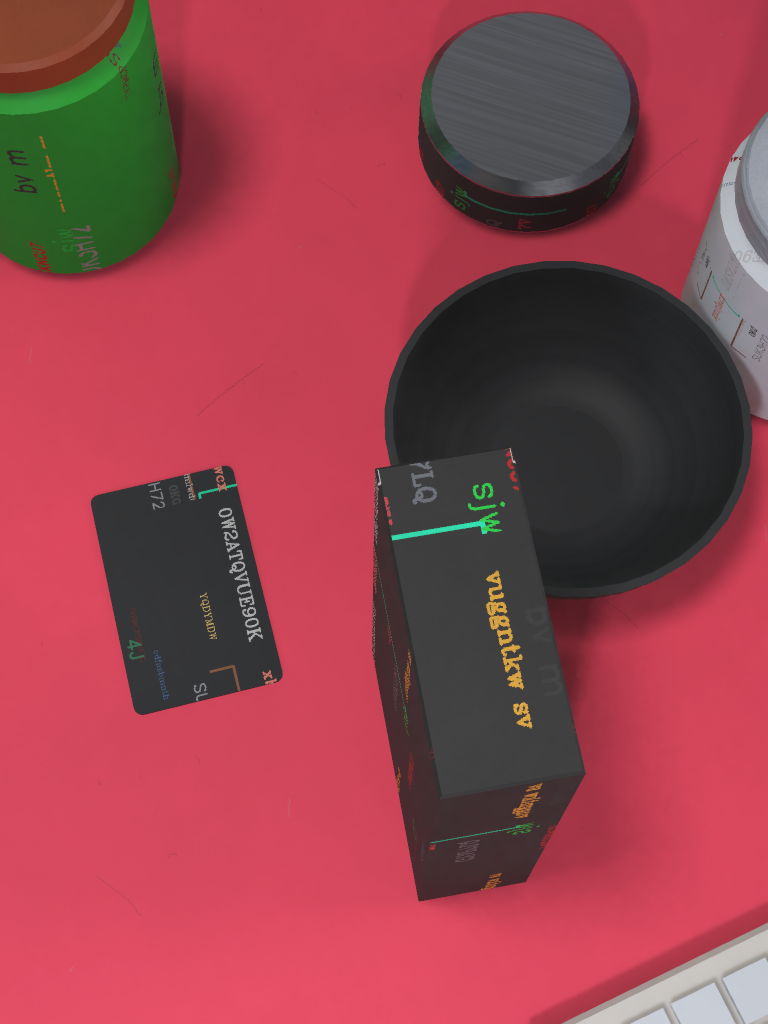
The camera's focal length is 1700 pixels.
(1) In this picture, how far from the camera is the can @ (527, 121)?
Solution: Around 652 millimeters.
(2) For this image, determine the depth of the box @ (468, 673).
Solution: Around 433 millimeters.
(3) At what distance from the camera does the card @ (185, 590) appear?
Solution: Around 618 millimeters.
